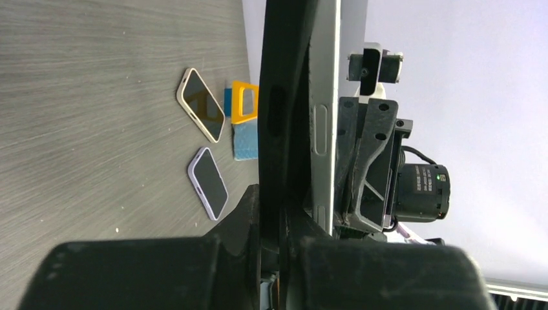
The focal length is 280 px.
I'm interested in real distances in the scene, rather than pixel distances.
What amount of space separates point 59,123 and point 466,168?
87.2 cm

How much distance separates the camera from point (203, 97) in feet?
1.766

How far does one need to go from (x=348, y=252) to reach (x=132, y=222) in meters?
0.421

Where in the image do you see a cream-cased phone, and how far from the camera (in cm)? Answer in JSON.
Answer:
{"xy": [201, 113], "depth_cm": 53.3}

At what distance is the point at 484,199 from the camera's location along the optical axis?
75.6cm

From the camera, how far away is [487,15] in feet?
2.026

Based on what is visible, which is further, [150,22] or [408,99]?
[408,99]

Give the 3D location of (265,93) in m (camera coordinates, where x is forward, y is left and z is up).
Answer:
(0.097, 0.003, 0.022)

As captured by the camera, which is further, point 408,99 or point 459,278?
point 408,99

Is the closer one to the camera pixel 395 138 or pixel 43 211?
pixel 395 138

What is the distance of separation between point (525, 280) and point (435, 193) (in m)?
0.851

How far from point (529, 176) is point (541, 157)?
0.055 meters

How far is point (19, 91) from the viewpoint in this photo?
25.8 cm

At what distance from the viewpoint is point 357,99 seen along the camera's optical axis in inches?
9.02

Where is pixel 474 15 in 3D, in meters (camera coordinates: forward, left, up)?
(0.624, -0.454, 0.317)

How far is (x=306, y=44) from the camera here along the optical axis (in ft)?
0.298

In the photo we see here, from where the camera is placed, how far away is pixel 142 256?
0.033 metres

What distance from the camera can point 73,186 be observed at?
0.307 meters
